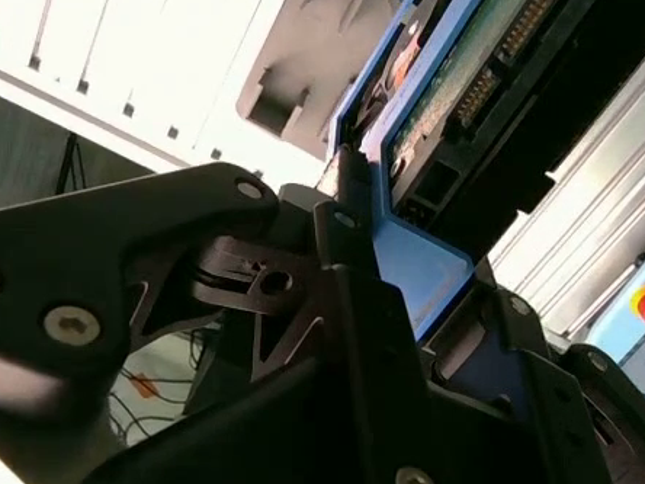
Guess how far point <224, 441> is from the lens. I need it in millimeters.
Approx. 67 mm
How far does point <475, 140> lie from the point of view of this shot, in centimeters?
Approx. 12.1 cm
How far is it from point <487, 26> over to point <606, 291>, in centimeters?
Approx. 50.8 cm
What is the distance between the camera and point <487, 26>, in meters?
Approx. 0.124 m
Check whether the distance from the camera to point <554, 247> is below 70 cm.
Yes
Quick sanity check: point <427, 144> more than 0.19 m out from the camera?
No
